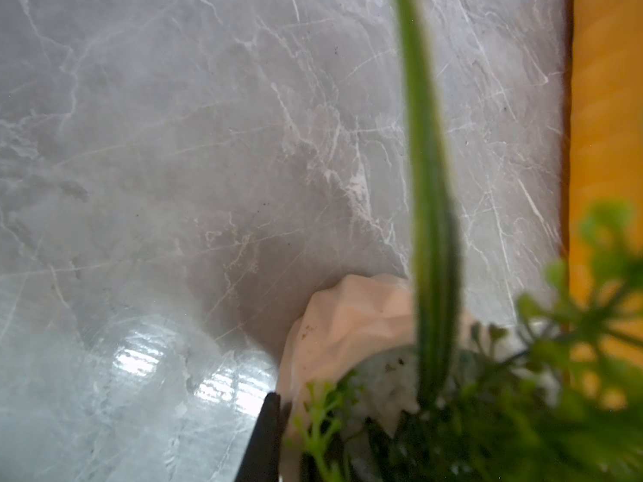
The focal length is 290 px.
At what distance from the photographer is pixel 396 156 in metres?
0.172

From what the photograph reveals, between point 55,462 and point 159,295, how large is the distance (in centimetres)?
8.5

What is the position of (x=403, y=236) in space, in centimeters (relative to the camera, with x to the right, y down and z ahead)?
(4.7, -0.3, 17.4)

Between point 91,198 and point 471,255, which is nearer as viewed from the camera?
point 91,198

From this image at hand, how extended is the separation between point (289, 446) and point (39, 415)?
0.437ft

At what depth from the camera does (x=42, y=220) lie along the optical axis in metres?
0.121

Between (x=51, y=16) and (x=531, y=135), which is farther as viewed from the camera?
(x=531, y=135)

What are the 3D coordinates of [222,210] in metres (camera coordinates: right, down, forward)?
(-0.051, -0.015, 0.144)

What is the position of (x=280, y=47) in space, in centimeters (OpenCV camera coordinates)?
(-2.3, -9.5, 15.2)

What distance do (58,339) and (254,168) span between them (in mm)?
119

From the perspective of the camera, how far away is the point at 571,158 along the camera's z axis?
0.666 feet

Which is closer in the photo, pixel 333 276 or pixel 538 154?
pixel 333 276

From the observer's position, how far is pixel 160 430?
0.136 m

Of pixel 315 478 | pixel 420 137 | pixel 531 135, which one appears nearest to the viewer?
pixel 315 478

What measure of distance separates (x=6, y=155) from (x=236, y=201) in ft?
0.334

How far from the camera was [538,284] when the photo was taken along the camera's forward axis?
0.203m

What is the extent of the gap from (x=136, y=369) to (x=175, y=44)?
15.0 centimetres

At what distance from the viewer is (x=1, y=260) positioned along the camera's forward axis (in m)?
0.117

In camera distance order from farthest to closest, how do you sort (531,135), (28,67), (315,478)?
1. (531,135)
2. (28,67)
3. (315,478)

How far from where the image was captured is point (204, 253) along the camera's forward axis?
0.142m

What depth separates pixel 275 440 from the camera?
7.1 centimetres

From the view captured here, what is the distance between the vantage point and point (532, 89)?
0.655ft

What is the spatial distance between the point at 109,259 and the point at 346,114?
14.0 cm
